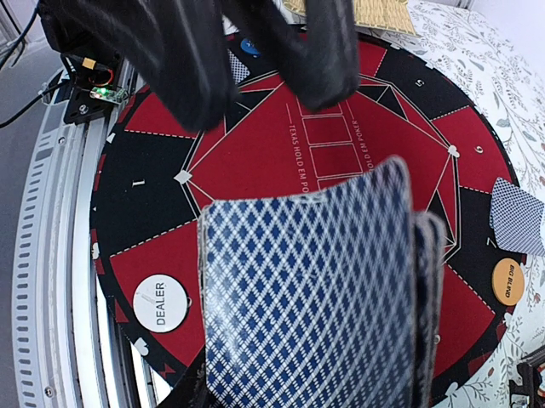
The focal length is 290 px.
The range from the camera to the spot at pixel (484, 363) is 19 cm.
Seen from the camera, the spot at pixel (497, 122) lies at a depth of 31 cm.
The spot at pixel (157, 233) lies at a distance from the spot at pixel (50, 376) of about 18 cm.
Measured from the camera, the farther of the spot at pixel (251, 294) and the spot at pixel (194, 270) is the spot at pixel (194, 270).
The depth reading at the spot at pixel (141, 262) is 23 cm.
